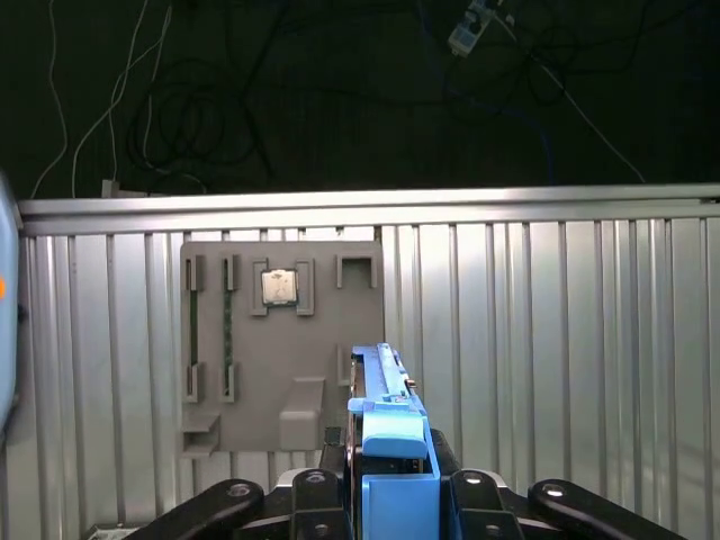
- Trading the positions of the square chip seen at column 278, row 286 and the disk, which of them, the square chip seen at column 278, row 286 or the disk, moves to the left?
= the disk
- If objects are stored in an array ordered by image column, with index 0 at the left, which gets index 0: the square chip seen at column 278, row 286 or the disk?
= the square chip
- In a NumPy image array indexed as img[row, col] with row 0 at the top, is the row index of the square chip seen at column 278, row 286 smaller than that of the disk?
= yes
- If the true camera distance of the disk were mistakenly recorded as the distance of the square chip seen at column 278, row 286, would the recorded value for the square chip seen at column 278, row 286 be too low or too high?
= too low
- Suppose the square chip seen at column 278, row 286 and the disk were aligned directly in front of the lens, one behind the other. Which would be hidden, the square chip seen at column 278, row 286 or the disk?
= the square chip
